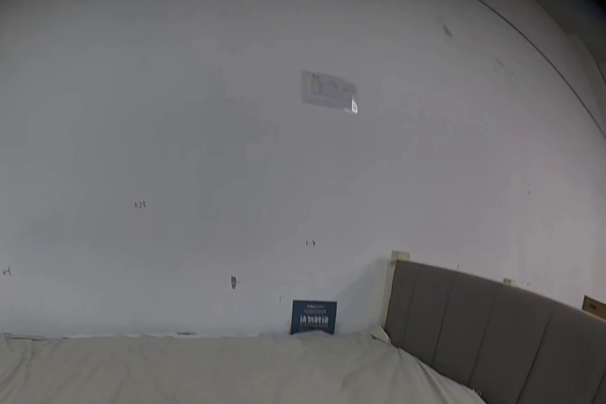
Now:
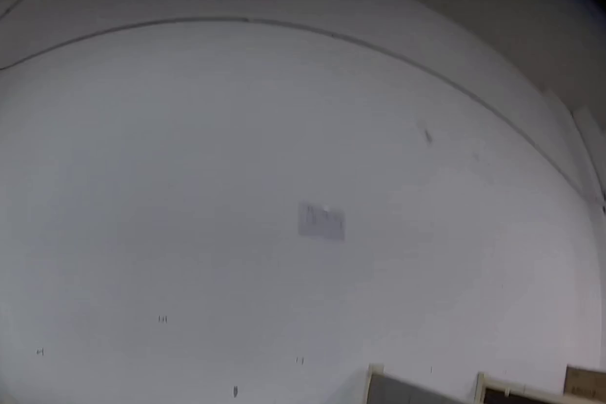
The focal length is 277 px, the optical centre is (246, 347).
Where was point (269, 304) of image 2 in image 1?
[270, 176]
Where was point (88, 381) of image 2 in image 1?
[60, 292]
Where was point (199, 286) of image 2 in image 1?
[182, 160]
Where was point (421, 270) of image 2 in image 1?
[445, 154]
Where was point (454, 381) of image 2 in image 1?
hidden
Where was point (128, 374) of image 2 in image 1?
[104, 275]
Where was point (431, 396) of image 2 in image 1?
[479, 282]
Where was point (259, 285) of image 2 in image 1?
[256, 154]
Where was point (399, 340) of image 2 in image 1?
[424, 227]
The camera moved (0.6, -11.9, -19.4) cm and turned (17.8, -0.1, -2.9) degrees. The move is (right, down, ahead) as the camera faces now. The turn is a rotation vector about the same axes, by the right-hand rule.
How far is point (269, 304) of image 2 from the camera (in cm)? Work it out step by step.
Same point in image 1: (270, 176)
Lens distortion: too large to triangulate
Estimated depth ≈ 118.1 cm
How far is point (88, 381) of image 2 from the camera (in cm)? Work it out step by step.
Same point in image 1: (60, 292)
Lens distortion: too large to triangulate
Estimated depth ≈ 114.3 cm
